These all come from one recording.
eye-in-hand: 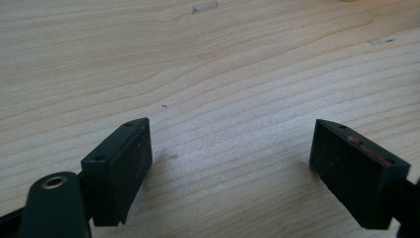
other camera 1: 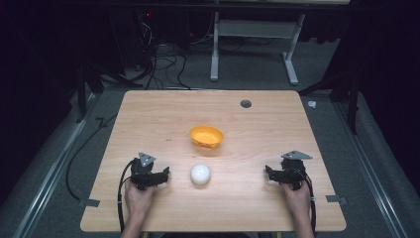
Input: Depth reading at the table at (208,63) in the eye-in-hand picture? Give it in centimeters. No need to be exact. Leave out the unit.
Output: 14
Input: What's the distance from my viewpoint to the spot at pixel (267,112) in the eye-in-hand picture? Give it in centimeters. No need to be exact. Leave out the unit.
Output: 12
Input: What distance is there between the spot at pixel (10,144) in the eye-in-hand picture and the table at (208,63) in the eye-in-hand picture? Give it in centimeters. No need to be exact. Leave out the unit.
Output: 12
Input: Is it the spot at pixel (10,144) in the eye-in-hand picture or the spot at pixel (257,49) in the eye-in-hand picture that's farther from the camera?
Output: spot at pixel (257,49) in the eye-in-hand picture
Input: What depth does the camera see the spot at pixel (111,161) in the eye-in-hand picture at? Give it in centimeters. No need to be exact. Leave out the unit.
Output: 6
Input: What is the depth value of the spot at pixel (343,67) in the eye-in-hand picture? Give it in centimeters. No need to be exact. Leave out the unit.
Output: 13
